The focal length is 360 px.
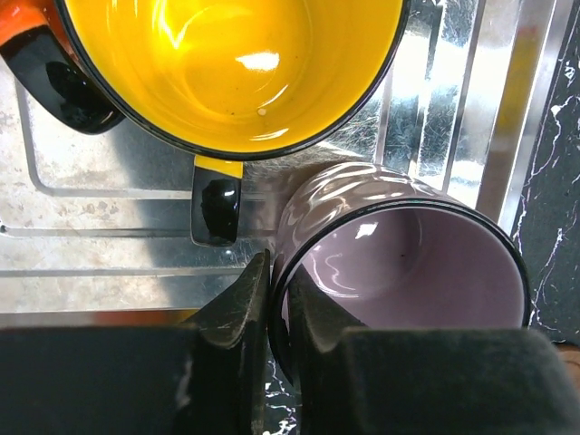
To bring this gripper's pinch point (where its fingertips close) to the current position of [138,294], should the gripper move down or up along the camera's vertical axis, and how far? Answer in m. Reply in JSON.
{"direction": "down", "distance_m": 0.022}

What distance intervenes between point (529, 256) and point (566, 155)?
0.07 m

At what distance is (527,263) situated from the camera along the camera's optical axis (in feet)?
0.77

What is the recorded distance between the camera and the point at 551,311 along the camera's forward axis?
25.3 centimetres

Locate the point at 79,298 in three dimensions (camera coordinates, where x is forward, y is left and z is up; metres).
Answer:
(0.192, 0.111, -0.043)

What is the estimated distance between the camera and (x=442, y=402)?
3.0 cm

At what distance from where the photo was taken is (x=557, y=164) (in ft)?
0.71

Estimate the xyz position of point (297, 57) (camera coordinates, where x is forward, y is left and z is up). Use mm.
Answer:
(164, -7, 75)

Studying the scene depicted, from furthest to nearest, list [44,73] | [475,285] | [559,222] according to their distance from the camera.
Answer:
[559,222]
[475,285]
[44,73]

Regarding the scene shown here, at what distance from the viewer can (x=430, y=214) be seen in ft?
0.54

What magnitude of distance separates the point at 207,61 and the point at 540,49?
0.17 metres

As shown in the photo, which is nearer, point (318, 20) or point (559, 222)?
point (318, 20)

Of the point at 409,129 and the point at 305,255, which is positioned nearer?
the point at 305,255

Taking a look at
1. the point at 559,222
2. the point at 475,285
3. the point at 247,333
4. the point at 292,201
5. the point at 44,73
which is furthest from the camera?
the point at 559,222

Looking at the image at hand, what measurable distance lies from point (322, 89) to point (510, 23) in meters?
0.13

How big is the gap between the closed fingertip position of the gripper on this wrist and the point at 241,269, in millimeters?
58

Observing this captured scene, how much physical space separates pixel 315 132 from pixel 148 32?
9.6cm

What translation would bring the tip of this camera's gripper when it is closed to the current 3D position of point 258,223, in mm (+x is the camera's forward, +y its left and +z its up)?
(46, 12, 17)

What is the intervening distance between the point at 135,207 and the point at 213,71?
0.08 metres

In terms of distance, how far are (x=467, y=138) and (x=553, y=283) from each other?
0.13 meters

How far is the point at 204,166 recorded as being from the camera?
10.6 centimetres

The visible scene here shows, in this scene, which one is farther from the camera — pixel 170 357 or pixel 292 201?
pixel 292 201

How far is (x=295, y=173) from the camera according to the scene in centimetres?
19.0

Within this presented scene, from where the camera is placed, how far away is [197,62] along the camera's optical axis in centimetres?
15.9

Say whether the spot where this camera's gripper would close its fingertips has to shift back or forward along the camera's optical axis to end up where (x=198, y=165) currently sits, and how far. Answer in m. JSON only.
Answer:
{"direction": "back", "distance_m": 0.044}

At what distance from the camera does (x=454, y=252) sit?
0.489 feet

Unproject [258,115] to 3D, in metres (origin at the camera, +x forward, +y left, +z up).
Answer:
(0.168, 0.012, 0.049)
